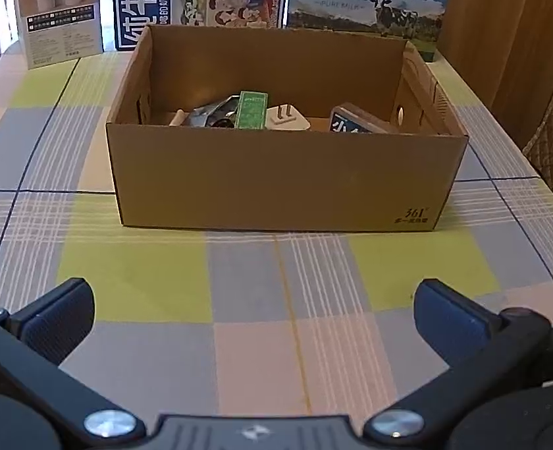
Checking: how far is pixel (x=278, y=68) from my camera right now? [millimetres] About 575 mm from the camera.
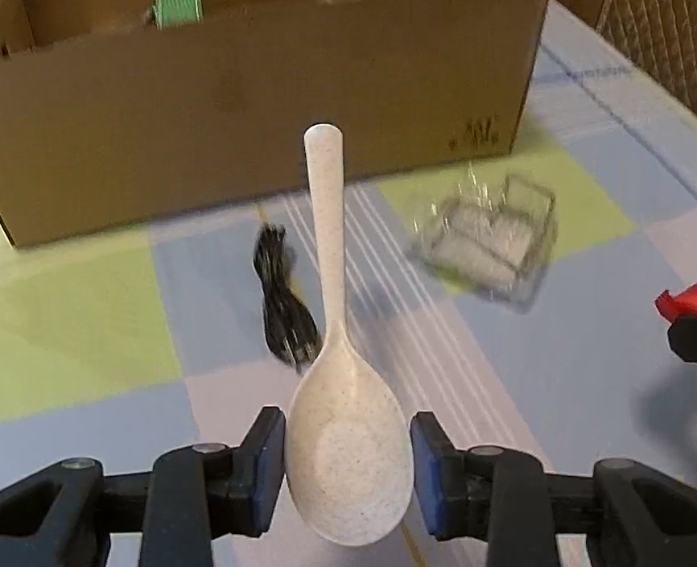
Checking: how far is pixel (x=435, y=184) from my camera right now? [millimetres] About 378 mm from the camera.
